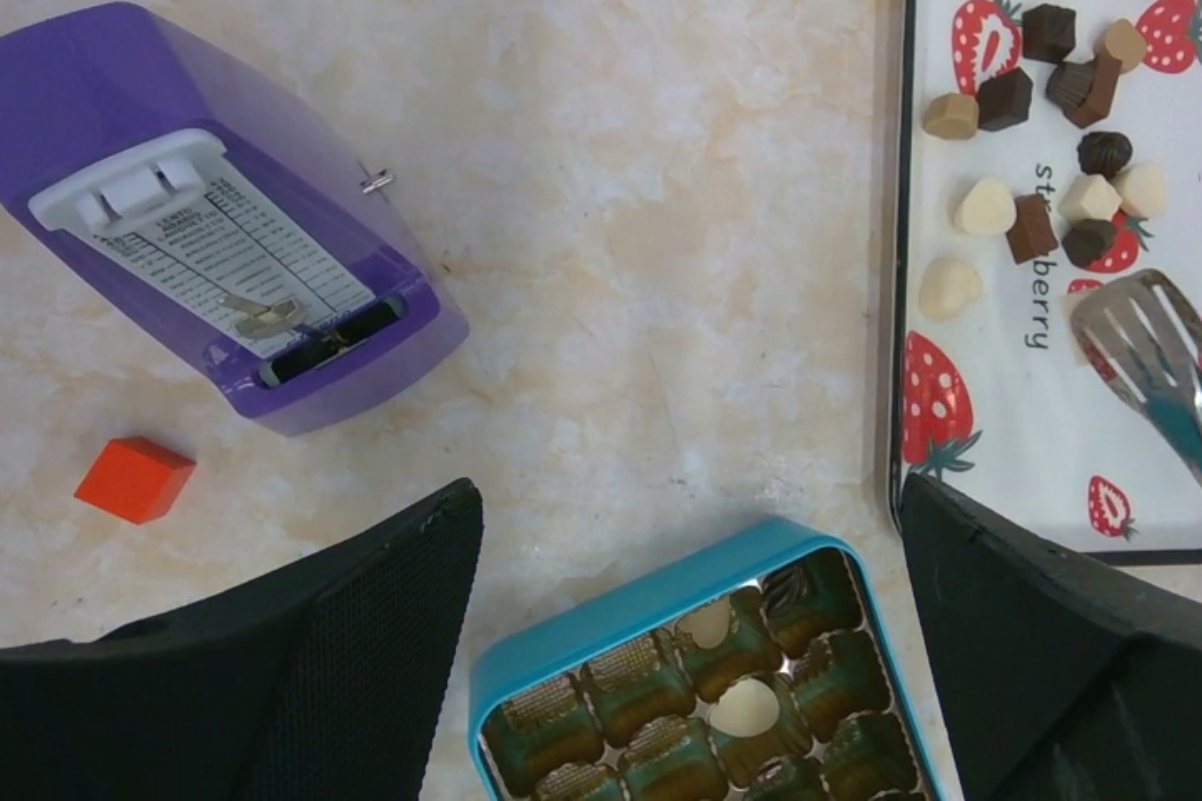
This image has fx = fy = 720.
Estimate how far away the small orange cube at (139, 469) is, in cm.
26.4
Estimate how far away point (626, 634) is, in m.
0.294
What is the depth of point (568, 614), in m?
0.338
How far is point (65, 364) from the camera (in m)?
0.289
